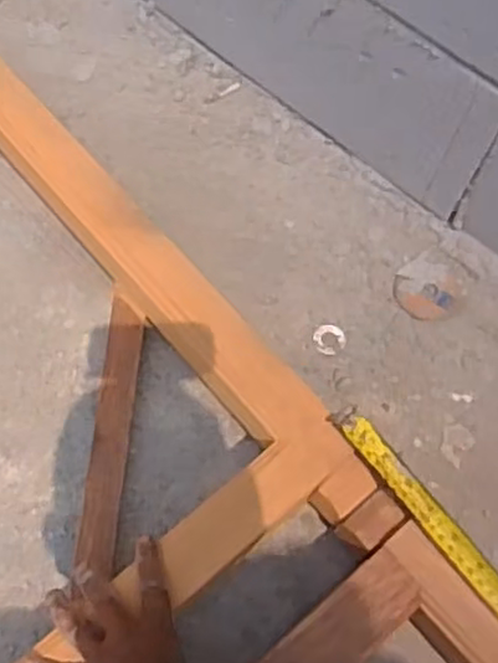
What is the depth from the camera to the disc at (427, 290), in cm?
78.3
